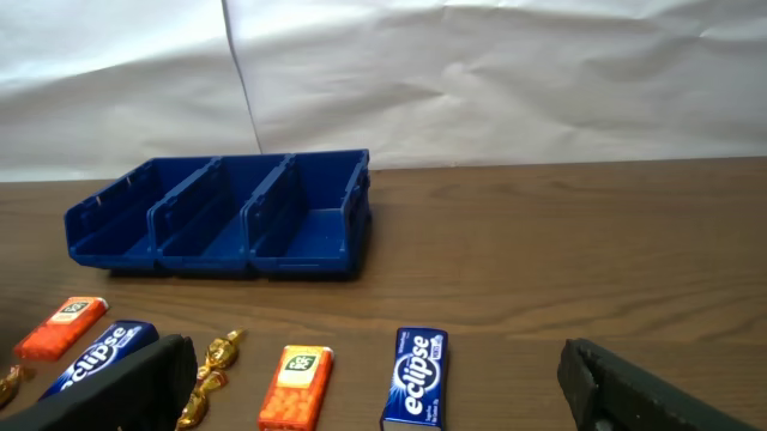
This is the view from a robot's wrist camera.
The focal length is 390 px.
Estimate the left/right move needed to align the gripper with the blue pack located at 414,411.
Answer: 18 mm right, approximately.
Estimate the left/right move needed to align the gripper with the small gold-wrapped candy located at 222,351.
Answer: 130 mm left, approximately.
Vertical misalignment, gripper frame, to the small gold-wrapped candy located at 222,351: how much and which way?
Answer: Go 166 mm down.
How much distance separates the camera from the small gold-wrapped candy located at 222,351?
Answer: 311 mm.
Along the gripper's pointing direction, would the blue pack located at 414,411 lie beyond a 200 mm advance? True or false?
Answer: False
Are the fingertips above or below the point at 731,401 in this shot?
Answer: In the shot, the fingertips are above the point at 731,401.
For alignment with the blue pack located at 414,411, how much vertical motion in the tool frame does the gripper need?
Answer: Nudge it 145 mm down.
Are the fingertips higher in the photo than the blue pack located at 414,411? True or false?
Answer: True.
